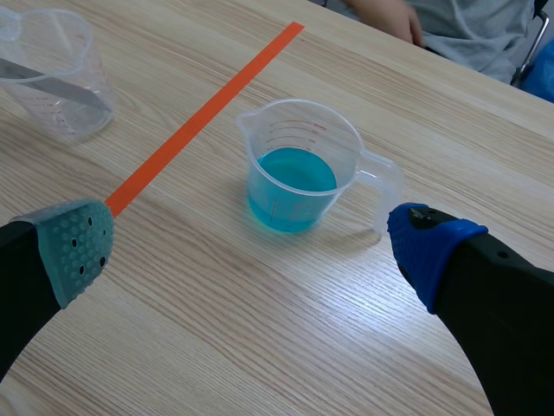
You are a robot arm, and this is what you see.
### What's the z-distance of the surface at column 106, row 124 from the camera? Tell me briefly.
Maybe 13.8 inches.

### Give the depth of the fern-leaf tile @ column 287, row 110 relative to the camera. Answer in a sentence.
I don't see the fern-leaf tile anywhere in the frame.

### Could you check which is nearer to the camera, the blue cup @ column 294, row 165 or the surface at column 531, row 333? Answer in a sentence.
It's the surface at column 531, row 333.

